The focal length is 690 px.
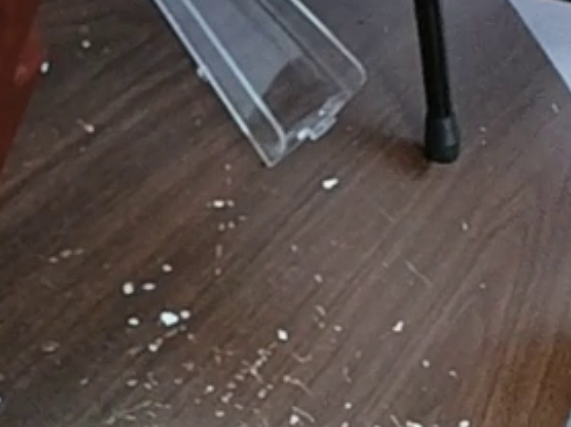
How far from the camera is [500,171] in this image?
15.52 inches

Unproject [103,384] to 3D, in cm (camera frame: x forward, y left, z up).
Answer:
(18.0, 4.9, -4.7)

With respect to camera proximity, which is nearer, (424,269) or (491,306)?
(424,269)

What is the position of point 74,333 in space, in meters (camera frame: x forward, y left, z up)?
(0.181, 0.058, -0.033)

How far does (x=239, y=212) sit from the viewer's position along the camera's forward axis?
0.242m

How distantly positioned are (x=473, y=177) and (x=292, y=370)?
18.6 centimetres

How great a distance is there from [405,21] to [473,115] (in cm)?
6.9

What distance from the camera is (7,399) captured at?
0.161 m

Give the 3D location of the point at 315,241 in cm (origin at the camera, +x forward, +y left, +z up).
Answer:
(26.2, -1.1, -1.0)

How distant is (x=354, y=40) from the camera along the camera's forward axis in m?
0.347

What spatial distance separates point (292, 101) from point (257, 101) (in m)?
0.022

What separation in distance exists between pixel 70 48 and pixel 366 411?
0.165 m

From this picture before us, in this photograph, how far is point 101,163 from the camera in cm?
21.1

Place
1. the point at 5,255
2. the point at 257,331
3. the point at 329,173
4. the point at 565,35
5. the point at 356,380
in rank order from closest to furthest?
the point at 5,255 < the point at 257,331 < the point at 356,380 < the point at 329,173 < the point at 565,35

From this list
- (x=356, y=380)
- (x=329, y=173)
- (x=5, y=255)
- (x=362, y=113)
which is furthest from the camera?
(x=362, y=113)

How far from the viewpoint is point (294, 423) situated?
0.716ft

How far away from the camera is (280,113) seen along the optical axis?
0.279 m

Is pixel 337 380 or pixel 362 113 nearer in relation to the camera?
pixel 337 380

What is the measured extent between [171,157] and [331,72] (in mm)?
113

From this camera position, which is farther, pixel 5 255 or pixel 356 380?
pixel 356 380

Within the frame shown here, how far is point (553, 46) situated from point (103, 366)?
1.773 feet

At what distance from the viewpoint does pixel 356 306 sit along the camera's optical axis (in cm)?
26.1

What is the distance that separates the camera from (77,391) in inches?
6.87
